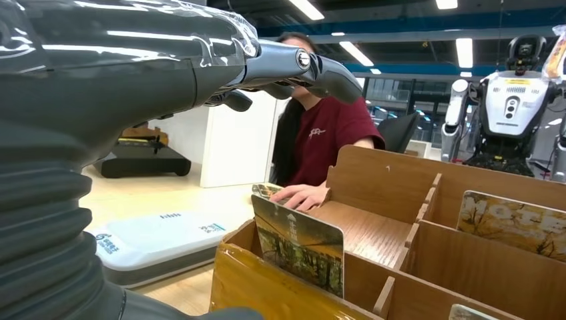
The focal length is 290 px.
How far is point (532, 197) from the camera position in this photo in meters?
0.214

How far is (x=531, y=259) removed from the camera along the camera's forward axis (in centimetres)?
15.7

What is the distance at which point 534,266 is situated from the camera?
157mm

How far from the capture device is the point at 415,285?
0.480ft

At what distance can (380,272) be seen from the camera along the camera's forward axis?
0.516 feet

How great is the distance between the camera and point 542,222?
0.481 feet

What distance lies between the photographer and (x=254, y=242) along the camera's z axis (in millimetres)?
207
